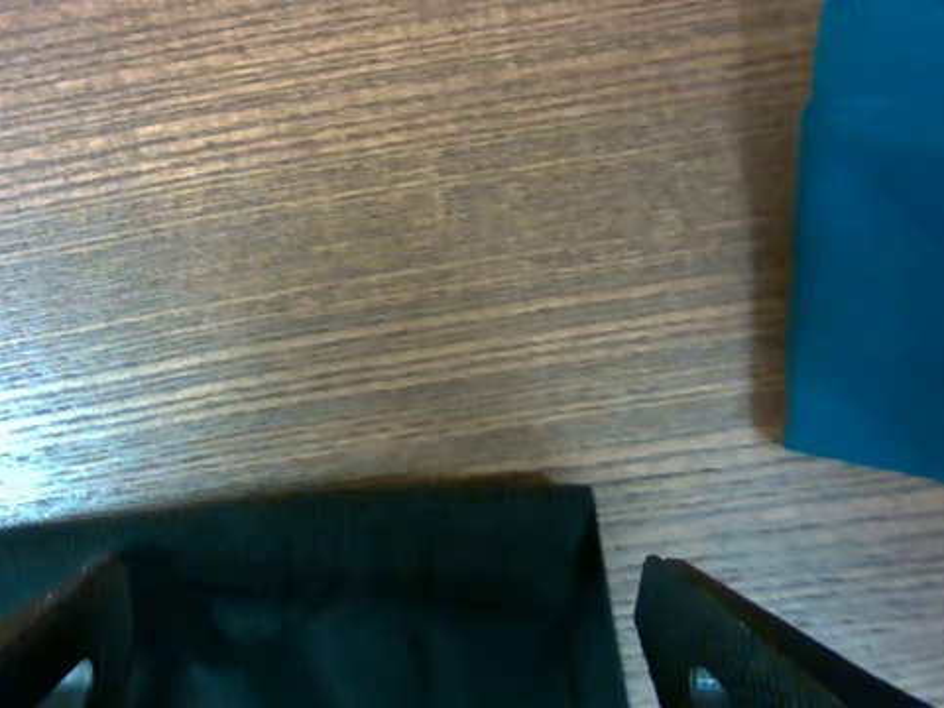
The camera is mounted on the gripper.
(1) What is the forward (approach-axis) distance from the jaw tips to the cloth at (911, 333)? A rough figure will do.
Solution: 3 cm
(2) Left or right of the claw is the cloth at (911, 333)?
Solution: right
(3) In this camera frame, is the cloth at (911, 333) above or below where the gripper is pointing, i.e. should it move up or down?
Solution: up
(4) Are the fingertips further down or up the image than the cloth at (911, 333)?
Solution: down
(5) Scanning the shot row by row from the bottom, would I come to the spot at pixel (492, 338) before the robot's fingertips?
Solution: no
